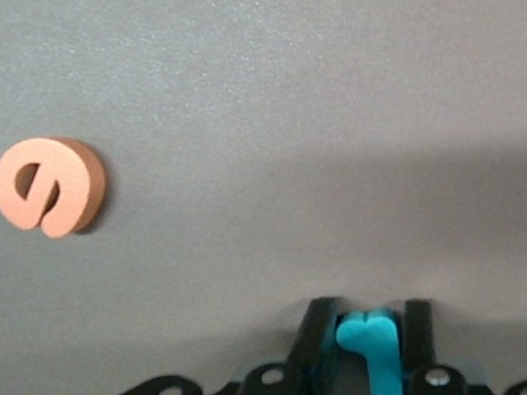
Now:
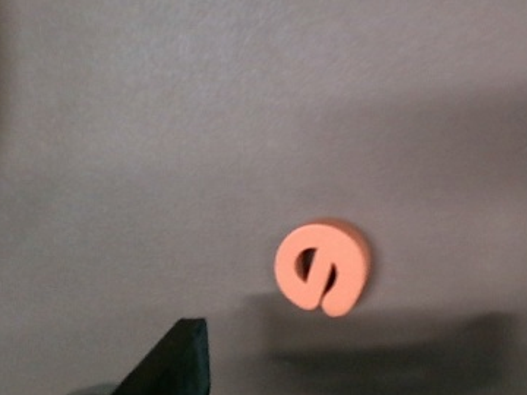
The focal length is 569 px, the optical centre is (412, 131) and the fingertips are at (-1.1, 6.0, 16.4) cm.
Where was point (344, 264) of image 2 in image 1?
[69, 185]
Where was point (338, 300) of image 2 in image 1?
[58, 221]
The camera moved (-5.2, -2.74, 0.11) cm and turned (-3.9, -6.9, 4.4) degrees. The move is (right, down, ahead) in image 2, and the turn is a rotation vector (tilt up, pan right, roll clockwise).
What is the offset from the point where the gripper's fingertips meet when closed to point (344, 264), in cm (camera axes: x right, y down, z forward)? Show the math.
In image 1: (69, 185)
Lens distortion: small
With the camera's turn undone = (69, 185) rotated by (3.9, 6.9, -4.4) degrees = (161, 166)
Disparity in x = 161 − 344 = -183 px
Pixels from centre = 161 − 412 = -251 px
Depth = (focal length × move right − pixels from centre × move ahead) / disparity = (569 × (-5.2) − (-251) × 0.11) / (-183) = (-2958.8 − (-27.61)) / (-183) = -2931.19 / (-183) = 16.0 cm
Right of the camera = (x − centre x) × depth / focal length = (344 − 412) × 16.0 / 569 = -1.9 cm
Down from the camera = (y − centre y) × depth / focal length = (264 − 131) × 16.0 / 569 = 3.7 cm
From the fingertips = (right, down, depth) − fingertips = (-1.9, 3.7, 16.0) − (-1.1, 6.0, 16.4) = (-0.8, -2.3, -0.4) cm
Between the fingers? no
